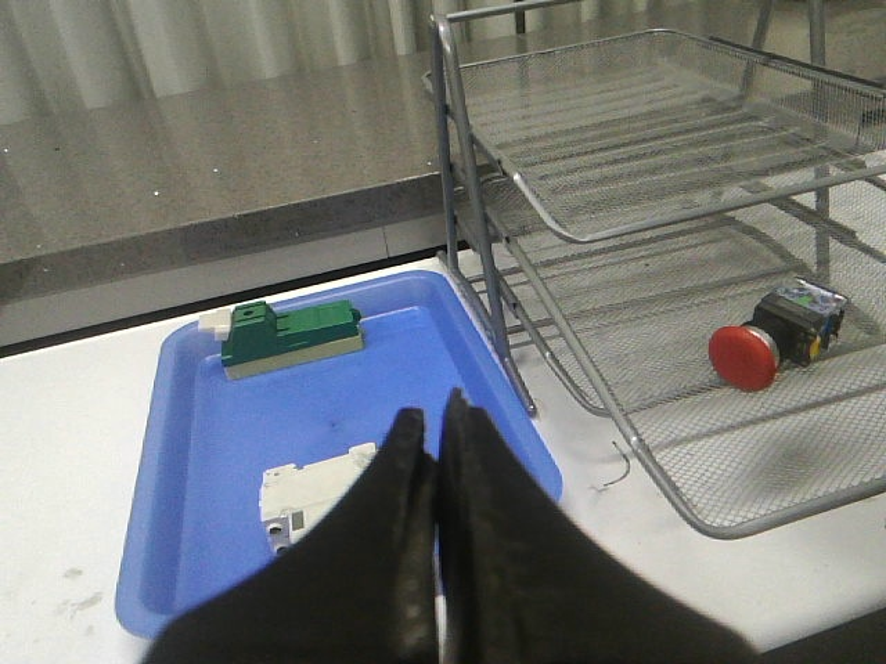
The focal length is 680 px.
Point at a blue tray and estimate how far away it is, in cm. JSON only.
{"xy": [219, 429], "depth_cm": 52.6}
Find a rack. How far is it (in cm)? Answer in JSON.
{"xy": [659, 176], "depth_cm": 46.2}
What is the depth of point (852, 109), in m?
0.459
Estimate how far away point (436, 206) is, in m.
0.711
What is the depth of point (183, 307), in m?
0.698
